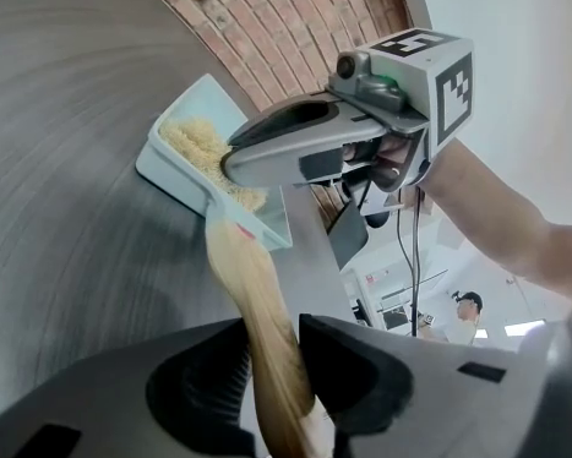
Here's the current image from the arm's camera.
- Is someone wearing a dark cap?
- Yes, a person in the background is wearing a dark cap.
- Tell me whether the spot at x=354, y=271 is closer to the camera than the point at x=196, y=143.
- nope
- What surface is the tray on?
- The tray is on a smooth grey surface that looks like a tabletop.
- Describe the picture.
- A gripper holds a wooden-handled tool reaching into a pale blue tray of yellowish material, while a second gripper with black-and-white markers reaches in from the right beside a person's arm.
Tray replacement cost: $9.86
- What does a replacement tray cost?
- A replacement tray costs $9.86.
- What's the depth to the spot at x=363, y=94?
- around 0.111 m
